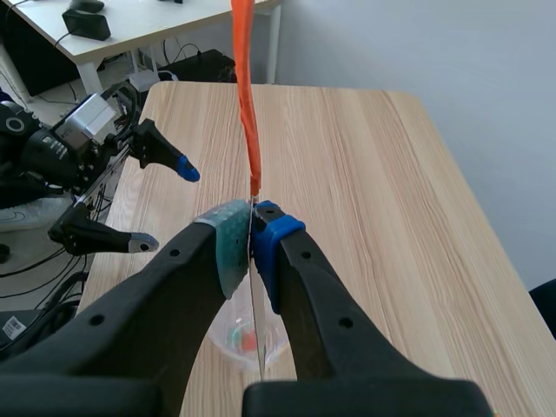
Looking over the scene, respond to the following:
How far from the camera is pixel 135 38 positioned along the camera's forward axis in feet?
2.718

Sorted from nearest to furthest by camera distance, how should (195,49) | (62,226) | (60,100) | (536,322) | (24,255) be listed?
(62,226)
(536,322)
(24,255)
(195,49)
(60,100)

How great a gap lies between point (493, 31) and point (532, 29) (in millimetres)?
79

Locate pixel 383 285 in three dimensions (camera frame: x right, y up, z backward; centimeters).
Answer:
(13.8, -10.8, -46.7)

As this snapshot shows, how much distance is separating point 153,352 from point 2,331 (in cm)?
66.4

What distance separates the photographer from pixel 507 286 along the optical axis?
0.478m

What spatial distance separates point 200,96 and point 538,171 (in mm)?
853

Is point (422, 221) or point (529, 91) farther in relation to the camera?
point (529, 91)

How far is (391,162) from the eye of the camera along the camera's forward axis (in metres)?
0.635

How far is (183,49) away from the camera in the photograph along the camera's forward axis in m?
1.433

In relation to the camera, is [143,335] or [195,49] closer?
[143,335]

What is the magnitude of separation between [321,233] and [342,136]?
244mm

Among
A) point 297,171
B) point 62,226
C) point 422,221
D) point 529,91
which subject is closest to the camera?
point 62,226

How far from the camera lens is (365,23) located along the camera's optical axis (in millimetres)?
1045

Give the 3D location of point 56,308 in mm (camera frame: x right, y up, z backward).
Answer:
(-407, -183, -600)

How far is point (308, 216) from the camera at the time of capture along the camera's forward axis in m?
0.538

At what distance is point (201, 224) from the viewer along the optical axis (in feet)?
0.333

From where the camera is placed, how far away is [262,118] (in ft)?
2.264

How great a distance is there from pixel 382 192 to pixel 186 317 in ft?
1.755

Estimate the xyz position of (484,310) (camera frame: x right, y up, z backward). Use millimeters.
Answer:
(269, -140, -451)

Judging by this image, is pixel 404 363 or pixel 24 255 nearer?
pixel 404 363

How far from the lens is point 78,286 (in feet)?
2.522

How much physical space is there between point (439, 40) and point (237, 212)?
100.7cm
